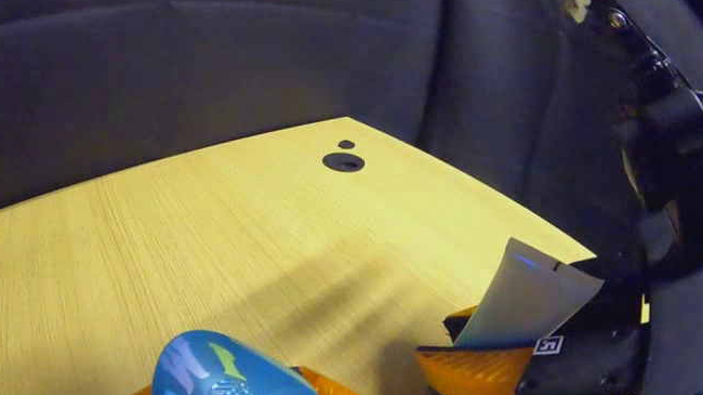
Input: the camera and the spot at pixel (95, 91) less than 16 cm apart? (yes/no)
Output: No
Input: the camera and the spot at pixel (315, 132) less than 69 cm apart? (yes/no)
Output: Yes
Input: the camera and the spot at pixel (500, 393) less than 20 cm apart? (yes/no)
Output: Yes
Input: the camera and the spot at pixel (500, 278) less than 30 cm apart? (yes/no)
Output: Yes
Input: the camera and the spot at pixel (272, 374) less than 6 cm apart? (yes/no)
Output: No
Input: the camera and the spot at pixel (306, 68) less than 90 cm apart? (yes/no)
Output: Yes
